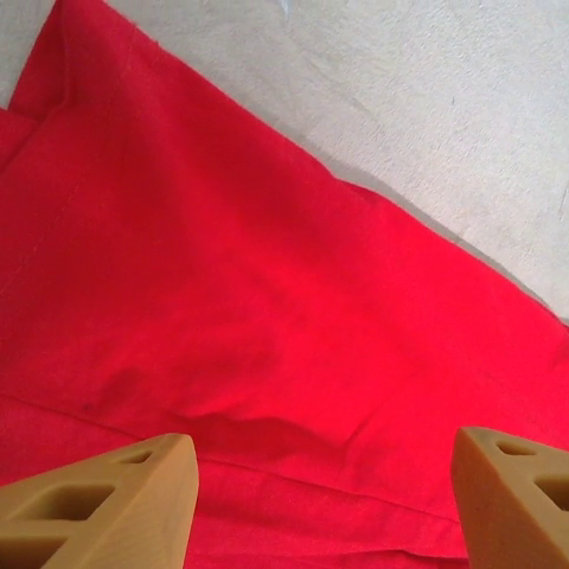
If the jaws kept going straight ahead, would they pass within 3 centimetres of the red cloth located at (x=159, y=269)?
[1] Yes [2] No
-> [2]
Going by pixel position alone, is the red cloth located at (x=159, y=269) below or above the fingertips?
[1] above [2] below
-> [1]
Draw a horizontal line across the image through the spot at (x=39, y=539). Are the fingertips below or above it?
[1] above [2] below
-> [1]
